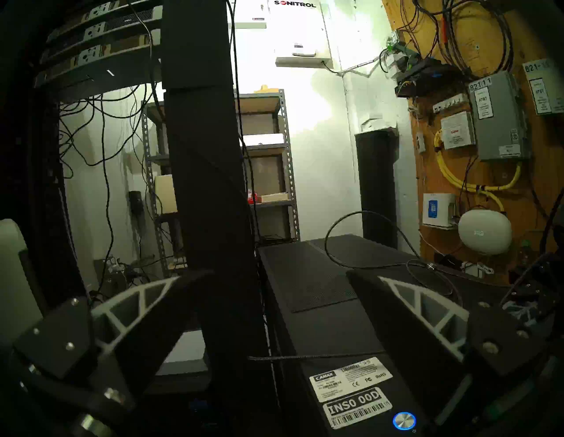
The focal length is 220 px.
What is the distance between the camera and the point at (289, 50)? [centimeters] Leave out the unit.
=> 158.1
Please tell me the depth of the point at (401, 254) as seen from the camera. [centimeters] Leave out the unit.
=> 47.2
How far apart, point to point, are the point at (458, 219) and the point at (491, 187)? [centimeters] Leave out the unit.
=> 27.7
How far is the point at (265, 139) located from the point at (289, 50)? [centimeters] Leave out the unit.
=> 85.6
